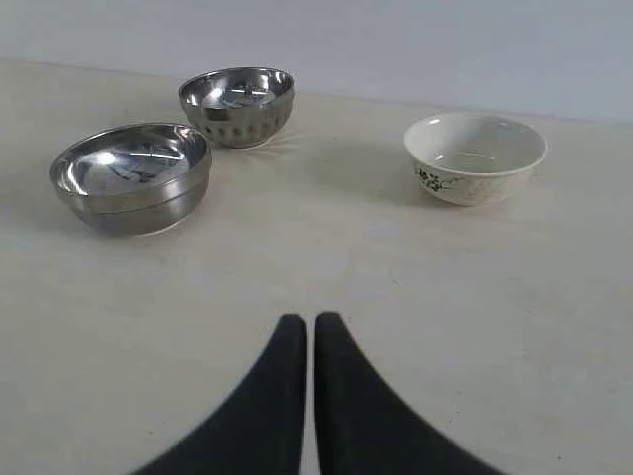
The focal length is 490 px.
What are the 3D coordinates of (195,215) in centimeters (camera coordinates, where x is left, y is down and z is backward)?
(11.8, -2.2, -47.9)

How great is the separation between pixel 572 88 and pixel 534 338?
0.378 metres

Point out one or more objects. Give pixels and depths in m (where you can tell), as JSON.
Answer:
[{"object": "plain steel bowl", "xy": [130, 176], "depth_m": 0.476}, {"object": "white bowl", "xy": [475, 157], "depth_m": 0.512}, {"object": "dimpled steel bowl", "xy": [238, 104]}]

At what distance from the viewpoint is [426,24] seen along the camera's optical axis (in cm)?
59.9

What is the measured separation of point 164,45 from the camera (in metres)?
0.769

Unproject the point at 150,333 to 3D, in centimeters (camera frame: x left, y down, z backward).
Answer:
(11.9, 6.9, -35.8)

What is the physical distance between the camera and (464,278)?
1.276 ft

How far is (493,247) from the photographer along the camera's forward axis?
41.7 cm

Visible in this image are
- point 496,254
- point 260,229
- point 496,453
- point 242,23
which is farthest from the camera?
point 242,23

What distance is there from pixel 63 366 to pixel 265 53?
522 millimetres

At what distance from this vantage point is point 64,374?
333 millimetres

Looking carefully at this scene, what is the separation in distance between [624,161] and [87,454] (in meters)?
0.550

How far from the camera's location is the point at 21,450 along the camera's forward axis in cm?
29.0

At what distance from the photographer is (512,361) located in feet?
1.066

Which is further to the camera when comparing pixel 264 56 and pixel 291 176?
pixel 264 56

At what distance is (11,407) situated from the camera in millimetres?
314

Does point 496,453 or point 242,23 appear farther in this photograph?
point 242,23

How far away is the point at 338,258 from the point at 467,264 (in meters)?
0.105
